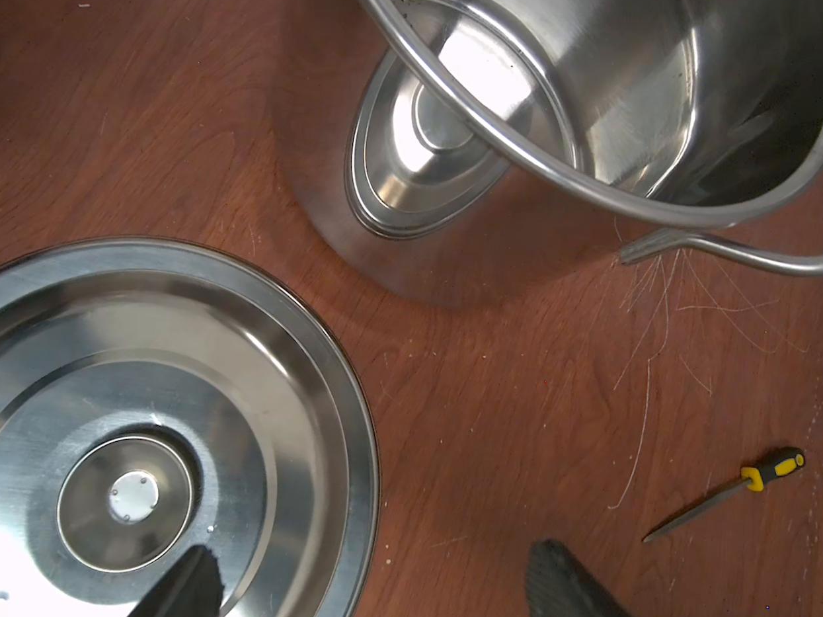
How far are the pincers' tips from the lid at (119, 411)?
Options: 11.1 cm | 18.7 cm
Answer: 18.7 cm
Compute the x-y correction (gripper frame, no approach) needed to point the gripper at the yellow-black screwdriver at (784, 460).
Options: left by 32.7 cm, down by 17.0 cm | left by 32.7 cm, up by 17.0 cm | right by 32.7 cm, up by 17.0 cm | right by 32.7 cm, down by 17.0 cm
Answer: right by 32.7 cm, down by 17.0 cm
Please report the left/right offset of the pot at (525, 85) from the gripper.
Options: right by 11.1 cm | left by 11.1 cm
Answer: right by 11.1 cm
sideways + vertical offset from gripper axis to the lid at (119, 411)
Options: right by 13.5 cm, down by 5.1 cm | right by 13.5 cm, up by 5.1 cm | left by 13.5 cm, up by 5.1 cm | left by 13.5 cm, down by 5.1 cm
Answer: left by 13.5 cm, down by 5.1 cm
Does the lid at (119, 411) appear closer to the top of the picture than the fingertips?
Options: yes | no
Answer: yes
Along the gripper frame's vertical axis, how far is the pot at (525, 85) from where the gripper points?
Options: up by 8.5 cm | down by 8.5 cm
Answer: up by 8.5 cm
